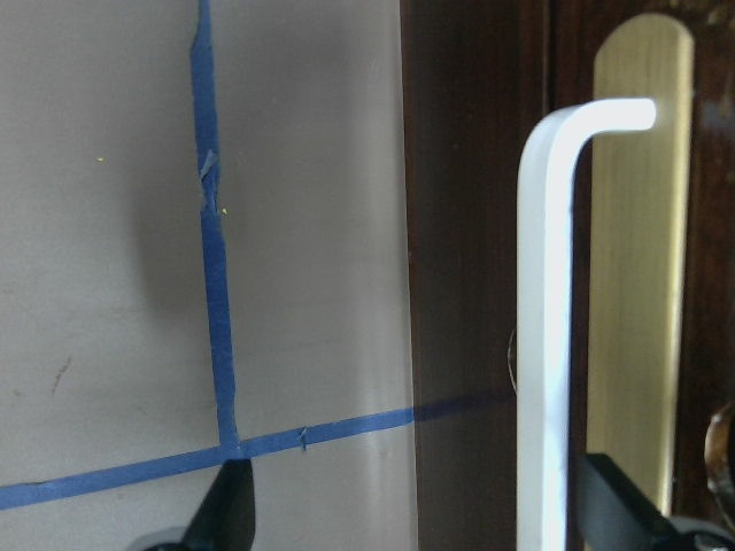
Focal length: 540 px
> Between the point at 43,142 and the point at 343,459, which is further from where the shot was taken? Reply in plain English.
The point at 343,459 is the more distant one.
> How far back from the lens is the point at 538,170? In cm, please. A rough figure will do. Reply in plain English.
Depth: 14 centimeters.
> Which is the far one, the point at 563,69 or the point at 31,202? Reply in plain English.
I think the point at 31,202.
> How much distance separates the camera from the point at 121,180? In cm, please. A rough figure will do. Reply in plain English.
Roughly 24 centimeters from the viewpoint.
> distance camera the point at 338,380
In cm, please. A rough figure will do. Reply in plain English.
30 centimeters.
